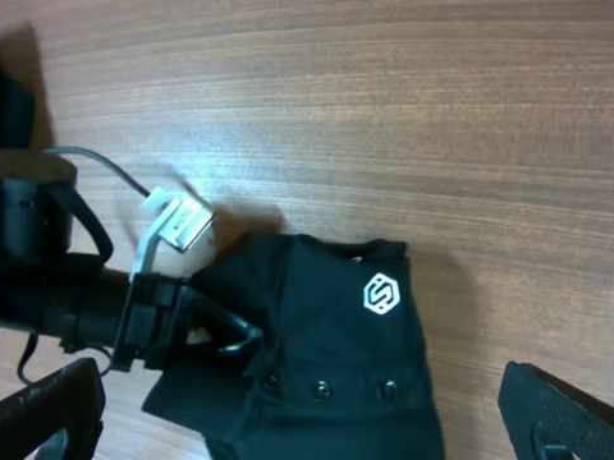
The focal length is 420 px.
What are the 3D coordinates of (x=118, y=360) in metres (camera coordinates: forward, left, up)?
(0.264, 0.120, -0.084)

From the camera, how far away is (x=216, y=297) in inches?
11.87

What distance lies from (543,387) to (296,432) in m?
0.208

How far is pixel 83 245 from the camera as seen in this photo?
0.427 m

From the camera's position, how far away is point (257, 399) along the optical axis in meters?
0.263

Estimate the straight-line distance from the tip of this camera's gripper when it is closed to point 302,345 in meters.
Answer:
0.176

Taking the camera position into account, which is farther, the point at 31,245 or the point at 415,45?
the point at 415,45

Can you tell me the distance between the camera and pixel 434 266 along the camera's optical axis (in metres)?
0.300

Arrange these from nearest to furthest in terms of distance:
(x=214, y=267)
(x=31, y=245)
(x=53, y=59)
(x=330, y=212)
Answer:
(x=31, y=245)
(x=214, y=267)
(x=330, y=212)
(x=53, y=59)

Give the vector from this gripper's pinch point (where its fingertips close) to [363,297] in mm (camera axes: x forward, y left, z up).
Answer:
(169, -36, -8)

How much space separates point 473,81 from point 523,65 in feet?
0.110

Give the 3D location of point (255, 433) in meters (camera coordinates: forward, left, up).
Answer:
(0.260, 0.032, -0.128)

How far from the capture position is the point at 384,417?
0.254 metres

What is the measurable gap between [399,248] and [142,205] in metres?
0.254

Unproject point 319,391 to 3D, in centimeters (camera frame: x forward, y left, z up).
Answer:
(25.7, -0.8, -10.0)

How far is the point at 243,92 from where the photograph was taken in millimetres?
370

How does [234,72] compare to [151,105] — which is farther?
[151,105]

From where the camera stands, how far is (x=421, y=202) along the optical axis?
0.307 meters

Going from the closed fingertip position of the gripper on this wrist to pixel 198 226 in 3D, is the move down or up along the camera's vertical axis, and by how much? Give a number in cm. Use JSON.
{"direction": "up", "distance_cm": 3.7}

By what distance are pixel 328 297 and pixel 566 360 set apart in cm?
16.0

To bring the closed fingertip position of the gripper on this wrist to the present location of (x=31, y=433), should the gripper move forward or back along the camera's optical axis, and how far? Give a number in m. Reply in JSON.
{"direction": "back", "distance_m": 0.025}

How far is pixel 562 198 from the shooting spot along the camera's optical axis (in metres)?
0.273

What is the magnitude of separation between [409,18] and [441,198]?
144mm

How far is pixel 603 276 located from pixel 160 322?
0.950 ft

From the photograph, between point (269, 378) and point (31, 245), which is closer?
point (31, 245)

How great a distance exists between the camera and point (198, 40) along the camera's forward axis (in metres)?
0.393

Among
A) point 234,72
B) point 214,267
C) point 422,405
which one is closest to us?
point 422,405
